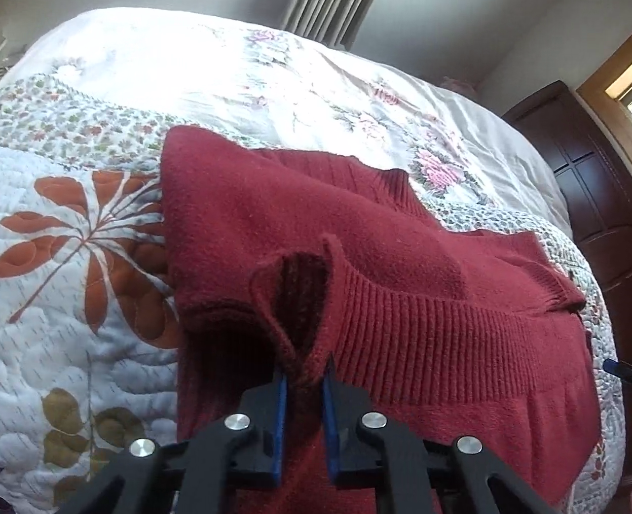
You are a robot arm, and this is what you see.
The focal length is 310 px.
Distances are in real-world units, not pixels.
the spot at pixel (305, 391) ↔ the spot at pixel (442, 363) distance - 117 mm
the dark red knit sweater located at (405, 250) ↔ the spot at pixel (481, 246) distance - 205 mm
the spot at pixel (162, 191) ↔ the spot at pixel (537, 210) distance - 1042 mm
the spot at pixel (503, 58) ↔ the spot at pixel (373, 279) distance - 2135 mm
